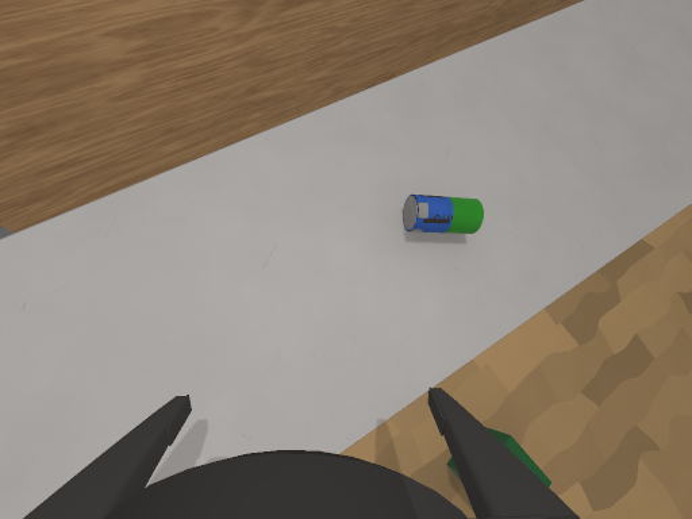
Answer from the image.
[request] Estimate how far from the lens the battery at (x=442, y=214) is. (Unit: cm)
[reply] ~20.3 centimeters
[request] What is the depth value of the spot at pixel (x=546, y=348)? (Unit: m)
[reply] ~0.216 meters
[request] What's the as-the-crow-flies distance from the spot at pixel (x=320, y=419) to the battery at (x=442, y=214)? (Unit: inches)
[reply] ~5.9 inches
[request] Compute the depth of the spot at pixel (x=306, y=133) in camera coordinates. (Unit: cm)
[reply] ~22.9 centimeters
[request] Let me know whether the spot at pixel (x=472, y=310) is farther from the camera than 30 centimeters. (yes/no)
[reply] no
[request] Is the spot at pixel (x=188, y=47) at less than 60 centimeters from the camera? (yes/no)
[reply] yes
